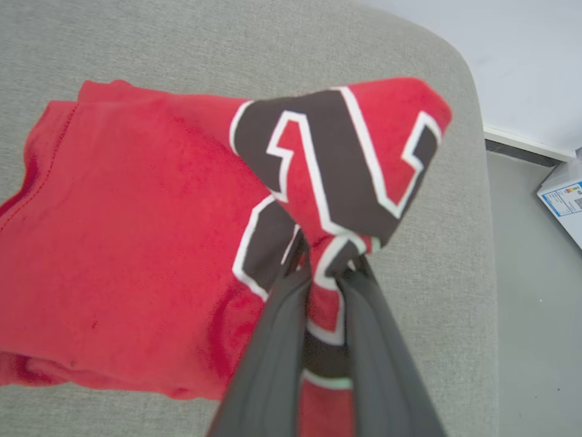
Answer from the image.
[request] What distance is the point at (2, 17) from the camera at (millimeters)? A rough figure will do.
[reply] In camera coordinates, the point at (2, 17) has a depth of 218 mm.
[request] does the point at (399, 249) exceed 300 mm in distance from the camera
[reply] no
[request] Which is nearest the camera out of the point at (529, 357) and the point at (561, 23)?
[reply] Between the point at (529, 357) and the point at (561, 23), the one that comes first in depth is the point at (561, 23).
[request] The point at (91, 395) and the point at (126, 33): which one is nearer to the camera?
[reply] Of the point at (91, 395) and the point at (126, 33), the lower depth value goes to the point at (91, 395).
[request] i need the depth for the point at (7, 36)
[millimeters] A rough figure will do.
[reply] The point at (7, 36) sits 214 mm from the camera.
